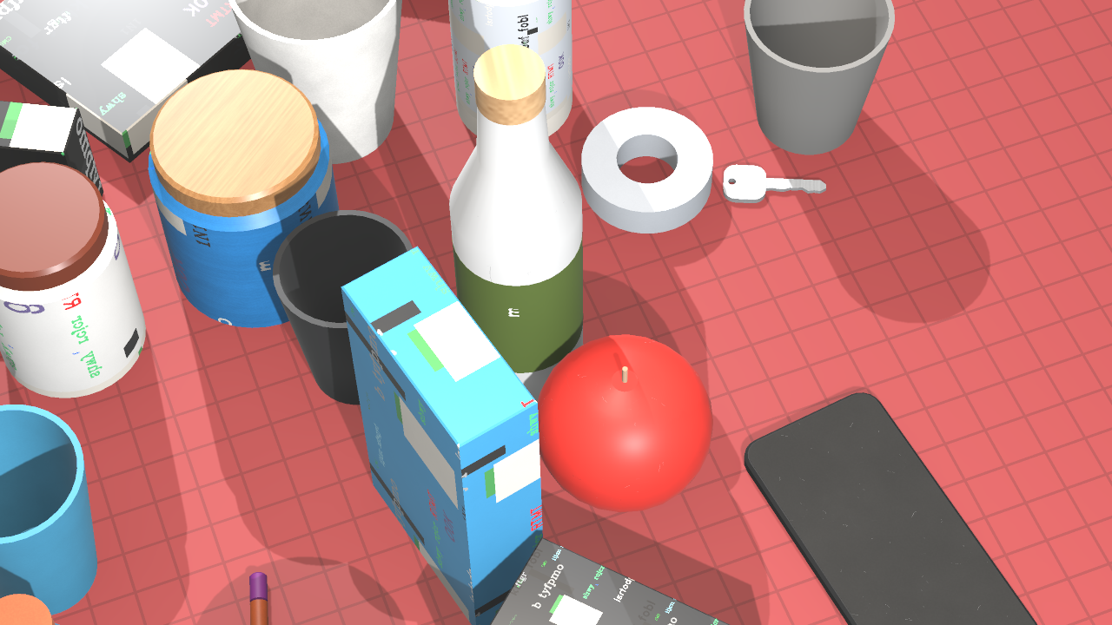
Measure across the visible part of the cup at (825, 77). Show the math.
Physical span ~ 6.3 cm
Opposite edges: (751, 77), (874, 77)
Span in pixels = 874 - 751 = 123 px
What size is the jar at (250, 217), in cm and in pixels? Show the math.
Physical span ~ 13.1 cm
Opposite edges: (221, 71), (272, 325)
Span in pixels = sqrt((272 - 221)**2 + (325 - 71)**2) = 259 px
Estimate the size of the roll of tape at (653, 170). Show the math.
Physical span ~ 6.8 cm
Opposite edges: (581, 170), (711, 170)
Span in pixels = 711 - 581 = 130 px
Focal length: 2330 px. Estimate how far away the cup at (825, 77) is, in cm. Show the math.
Depth = focal length * physical span / span in pixels = 2330 * 6.3 / 123 = 119.3 cm
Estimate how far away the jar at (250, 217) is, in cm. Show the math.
Depth = focal length * physical span / span in pixels = 2330 * 13.1 / 259 = 117.8 cm
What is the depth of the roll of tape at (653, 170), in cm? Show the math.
Depth = focal length * physical span / span in pixels = 2330 * 6.8 / 130 = 121.9 cm
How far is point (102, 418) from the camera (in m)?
1.154
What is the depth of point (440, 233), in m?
1.213
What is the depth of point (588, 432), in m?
1.066
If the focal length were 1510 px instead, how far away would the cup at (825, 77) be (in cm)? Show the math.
Depth = focal length * physical span / span in pixels = 1510 * 6.3 / 123 = 77.3 cm
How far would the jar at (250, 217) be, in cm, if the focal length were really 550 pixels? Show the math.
Depth = focal length * physical span / span in pixels = 550 * 13.1 / 259 = 27.8 cm
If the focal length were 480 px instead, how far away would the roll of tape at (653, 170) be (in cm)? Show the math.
Depth = focal length * physical span / span in pixels = 480 * 6.8 / 130 = 25.1 cm
